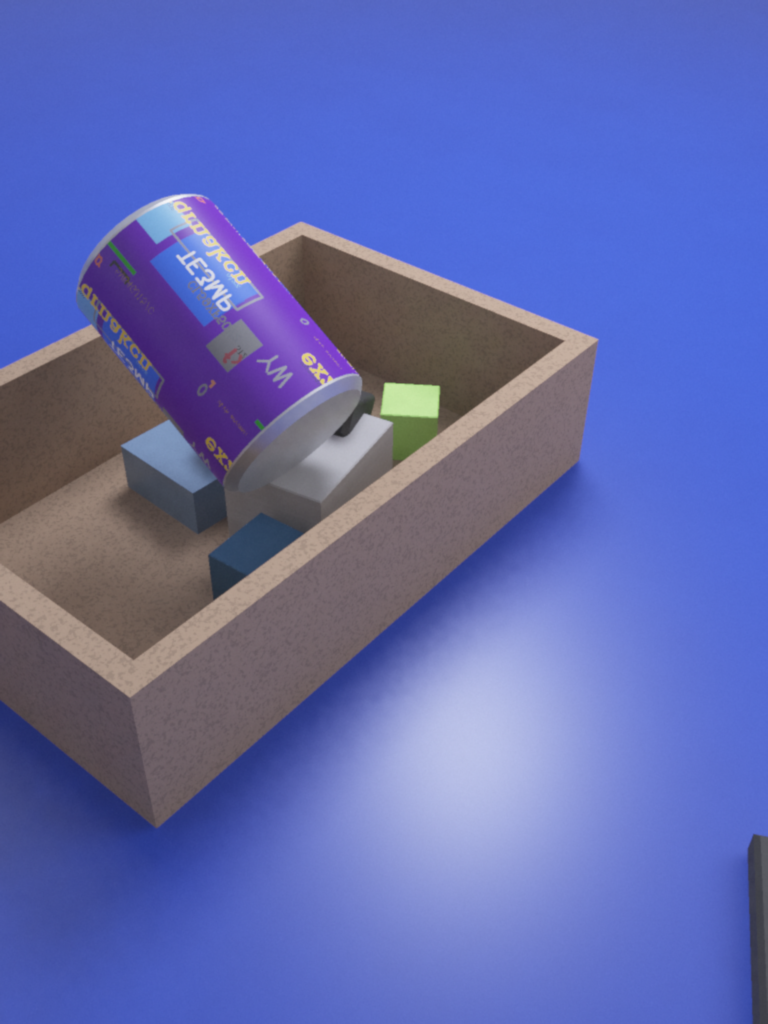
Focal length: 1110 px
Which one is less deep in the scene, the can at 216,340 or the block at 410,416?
the can
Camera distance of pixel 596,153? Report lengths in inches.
about 36 inches
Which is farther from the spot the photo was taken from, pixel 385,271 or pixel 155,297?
pixel 385,271
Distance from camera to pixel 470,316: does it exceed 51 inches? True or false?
false
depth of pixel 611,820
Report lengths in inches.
about 17 inches
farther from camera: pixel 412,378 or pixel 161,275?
pixel 412,378
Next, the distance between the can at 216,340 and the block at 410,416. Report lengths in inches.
about 6 inches
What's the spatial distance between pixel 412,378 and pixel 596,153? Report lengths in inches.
about 16 inches
